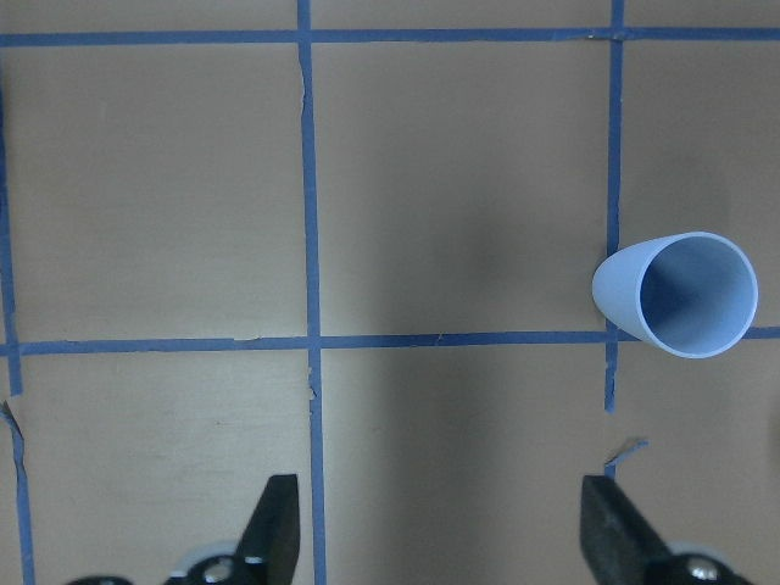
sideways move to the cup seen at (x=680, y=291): right 0.21m
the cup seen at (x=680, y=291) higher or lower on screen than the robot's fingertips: higher
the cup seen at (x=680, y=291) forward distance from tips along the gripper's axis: 0.28m
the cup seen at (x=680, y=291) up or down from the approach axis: up
